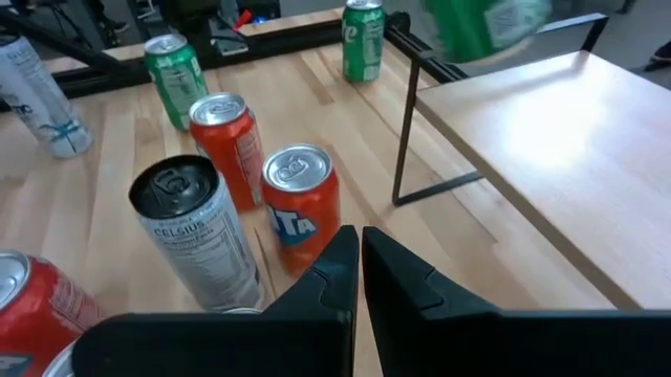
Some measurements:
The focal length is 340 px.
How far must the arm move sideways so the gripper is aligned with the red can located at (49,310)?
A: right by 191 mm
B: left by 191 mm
B: left by 191 mm
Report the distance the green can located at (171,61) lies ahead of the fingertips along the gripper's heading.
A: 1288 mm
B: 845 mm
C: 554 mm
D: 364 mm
D: 364 mm
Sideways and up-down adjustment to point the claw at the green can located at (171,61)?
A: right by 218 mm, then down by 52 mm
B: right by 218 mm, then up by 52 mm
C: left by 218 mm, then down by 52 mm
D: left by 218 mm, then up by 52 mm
D: left by 218 mm, then up by 52 mm
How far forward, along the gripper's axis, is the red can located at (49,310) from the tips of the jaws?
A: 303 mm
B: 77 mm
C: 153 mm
B: 77 mm
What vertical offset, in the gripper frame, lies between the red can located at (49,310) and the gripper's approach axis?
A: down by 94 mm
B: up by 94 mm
A: down by 94 mm
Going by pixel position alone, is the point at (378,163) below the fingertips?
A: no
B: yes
A: no
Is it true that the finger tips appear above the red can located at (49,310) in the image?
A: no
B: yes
B: yes
